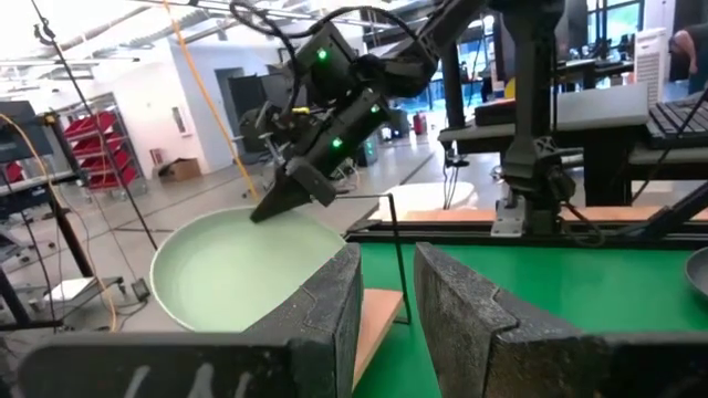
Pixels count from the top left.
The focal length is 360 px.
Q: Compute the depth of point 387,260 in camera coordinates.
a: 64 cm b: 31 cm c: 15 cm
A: a
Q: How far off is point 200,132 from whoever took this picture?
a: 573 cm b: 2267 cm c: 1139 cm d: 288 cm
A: a
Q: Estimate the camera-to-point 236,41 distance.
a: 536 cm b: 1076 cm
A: a
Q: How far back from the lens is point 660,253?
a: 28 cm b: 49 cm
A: b
